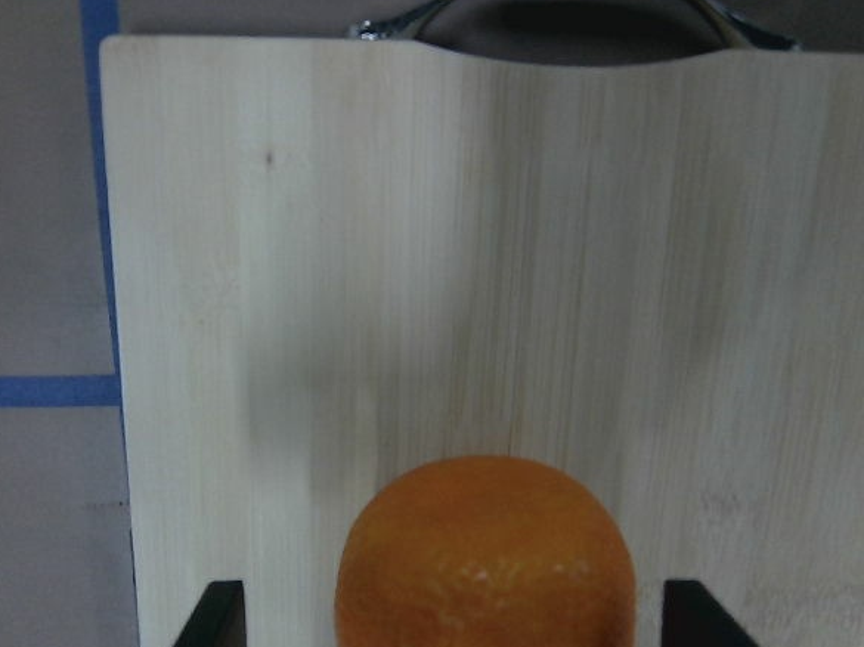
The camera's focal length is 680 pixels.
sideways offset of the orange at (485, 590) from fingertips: right 0.6 cm
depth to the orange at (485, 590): 14.0 cm
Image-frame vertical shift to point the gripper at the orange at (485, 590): up
